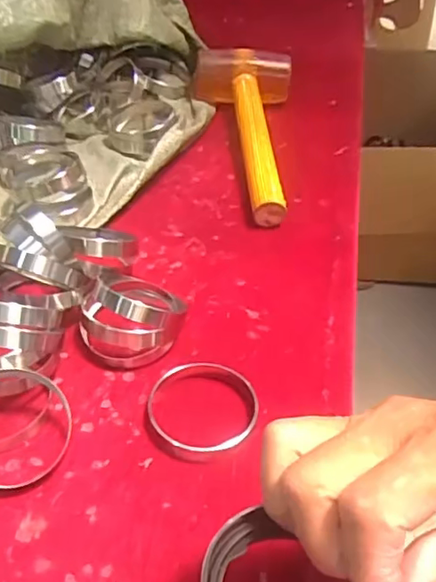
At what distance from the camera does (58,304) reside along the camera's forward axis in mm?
410

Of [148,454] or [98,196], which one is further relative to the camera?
[98,196]

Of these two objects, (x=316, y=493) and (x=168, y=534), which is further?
(x=168, y=534)

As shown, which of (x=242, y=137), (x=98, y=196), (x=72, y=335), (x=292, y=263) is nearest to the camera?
(x=72, y=335)

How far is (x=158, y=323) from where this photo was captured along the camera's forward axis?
1.269 feet

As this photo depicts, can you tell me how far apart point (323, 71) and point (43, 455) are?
80.2 cm

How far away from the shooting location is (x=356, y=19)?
101.4cm

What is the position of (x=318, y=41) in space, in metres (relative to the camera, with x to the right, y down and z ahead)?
(0.164, -0.401, 0.979)

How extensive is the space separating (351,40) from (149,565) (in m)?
0.93

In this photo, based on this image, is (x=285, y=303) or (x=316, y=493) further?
(x=285, y=303)

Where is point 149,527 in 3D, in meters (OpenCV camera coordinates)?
(-0.039, 0.135, 0.306)

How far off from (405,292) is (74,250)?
54.38 inches

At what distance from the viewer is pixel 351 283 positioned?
464mm

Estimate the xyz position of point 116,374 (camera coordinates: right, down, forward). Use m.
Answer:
(-0.072, 0.060, 0.393)

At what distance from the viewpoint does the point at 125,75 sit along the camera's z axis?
0.70 meters

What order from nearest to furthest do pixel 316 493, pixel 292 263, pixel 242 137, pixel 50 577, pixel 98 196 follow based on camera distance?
pixel 316 493 < pixel 50 577 < pixel 292 263 < pixel 98 196 < pixel 242 137

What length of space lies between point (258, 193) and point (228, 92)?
23.1 centimetres

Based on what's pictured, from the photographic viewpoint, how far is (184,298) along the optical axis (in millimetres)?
454

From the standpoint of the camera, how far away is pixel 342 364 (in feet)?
1.31

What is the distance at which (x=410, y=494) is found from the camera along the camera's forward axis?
16.9 centimetres

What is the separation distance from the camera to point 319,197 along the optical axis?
0.57 metres

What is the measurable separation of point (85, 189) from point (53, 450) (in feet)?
0.89

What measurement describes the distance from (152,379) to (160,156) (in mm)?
264
